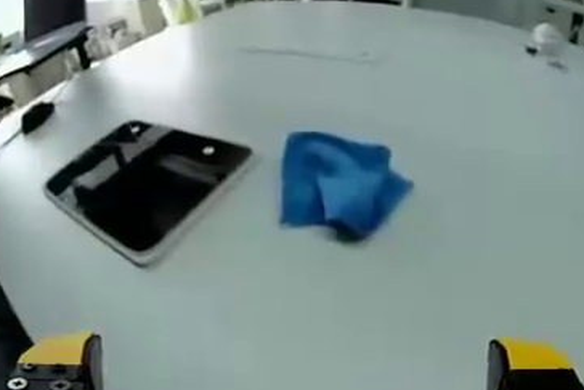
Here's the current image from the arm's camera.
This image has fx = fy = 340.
- If you faced the camera, which of your ears, right or left, would be nearer to the computer mouse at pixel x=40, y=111?
- Right
- Would you need to subtract from the computer mouse's x-coordinate to reach the centre's x?
- No
